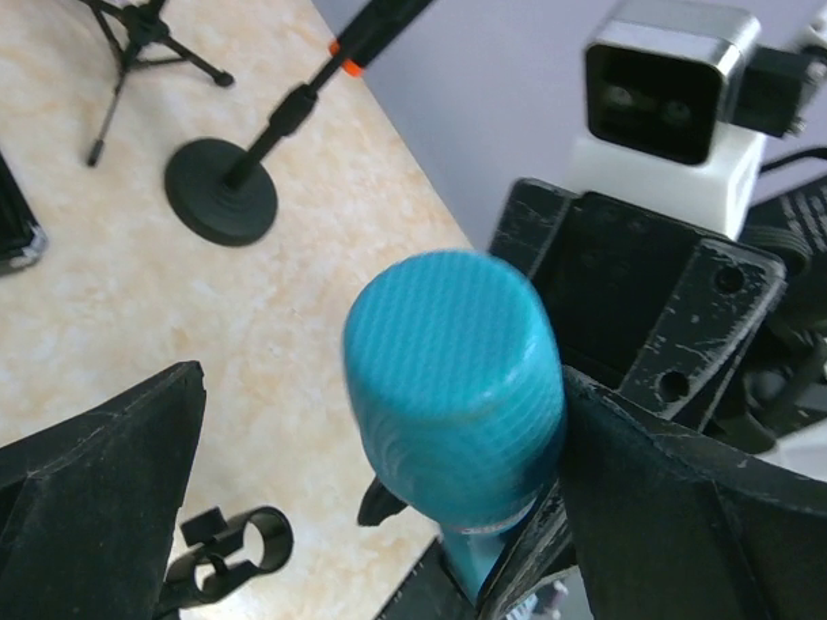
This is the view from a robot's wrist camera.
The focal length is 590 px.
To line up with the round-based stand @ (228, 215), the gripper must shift left.
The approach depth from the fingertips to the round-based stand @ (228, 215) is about 0.321 m.
